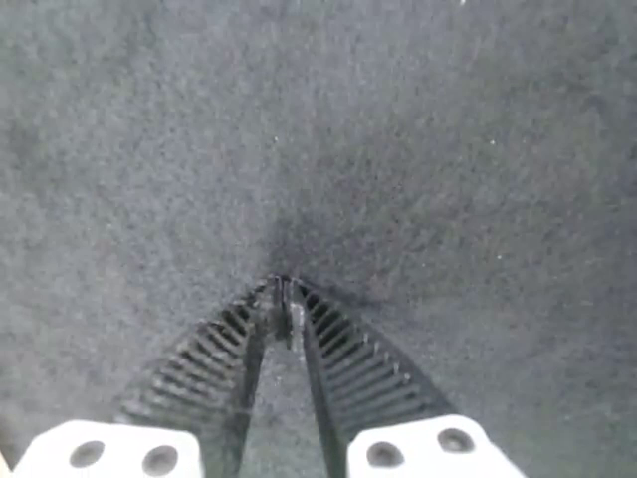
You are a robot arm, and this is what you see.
> Tell me how far into the scene the surface at (22, 428) sits, measured from the camera.
(1) 19 centimeters
(2) 14 centimeters
2
> Tell me the distance from the camera to the surface at (536, 77).
(1) 6 centimeters
(2) 16 centimeters
(3) 4 centimeters
(4) 10 centimeters
4
> Which sits closer to the camera, the surface at (106, 431) or the surface at (153, 198), in this frame?
(1) the surface at (153, 198)
(2) the surface at (106, 431)
2
